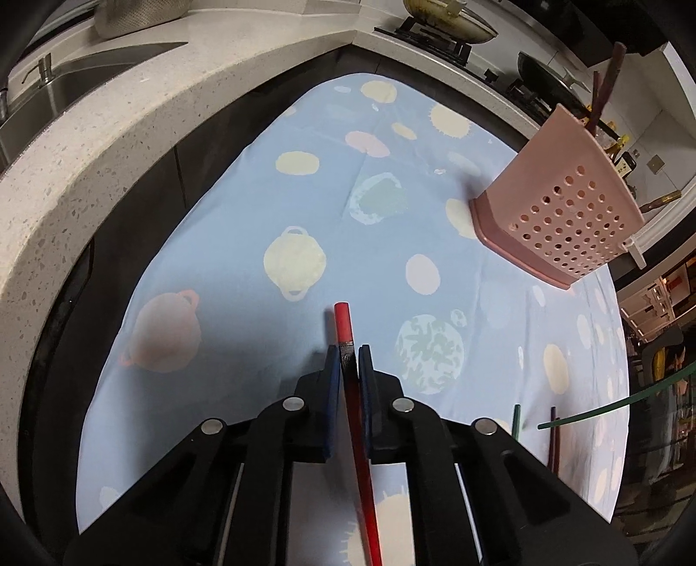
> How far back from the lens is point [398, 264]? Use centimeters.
about 17.4 cm
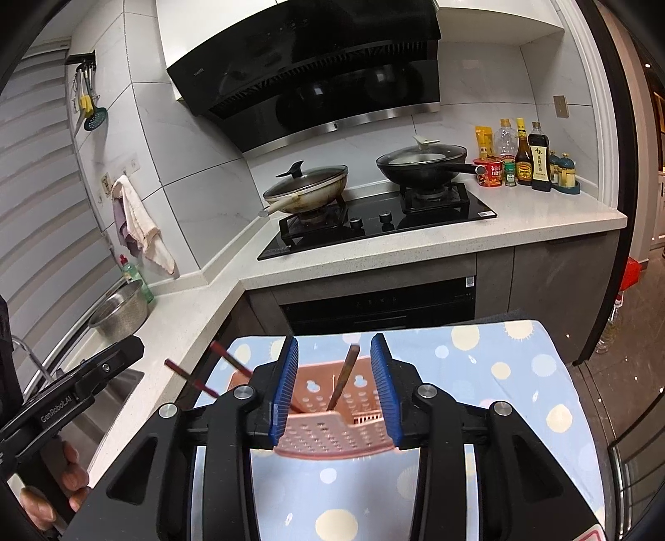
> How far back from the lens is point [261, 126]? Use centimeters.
about 89.7 cm
